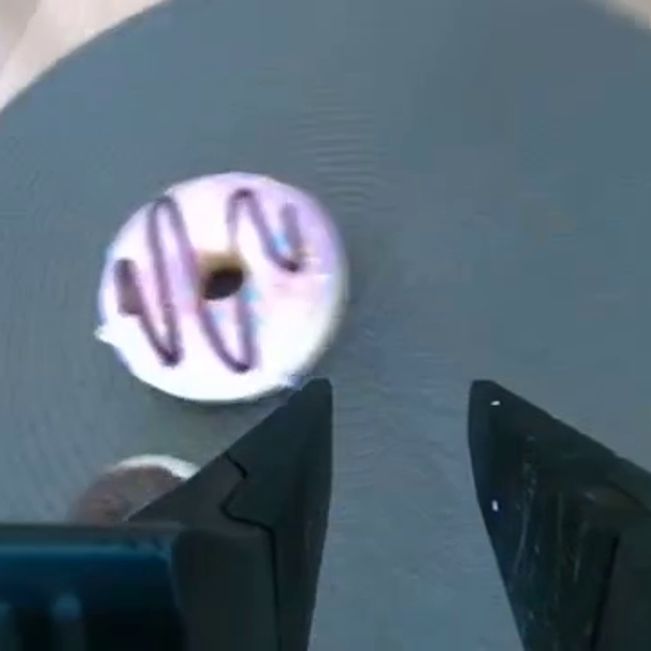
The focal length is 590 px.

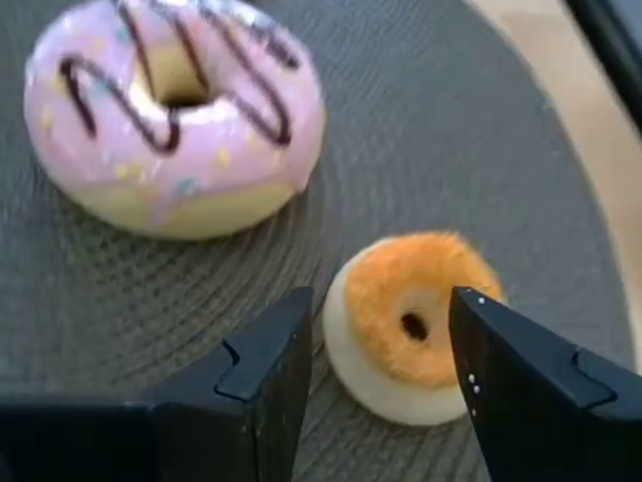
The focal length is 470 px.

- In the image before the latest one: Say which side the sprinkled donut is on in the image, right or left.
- Left.
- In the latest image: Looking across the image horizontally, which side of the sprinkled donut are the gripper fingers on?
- Right.
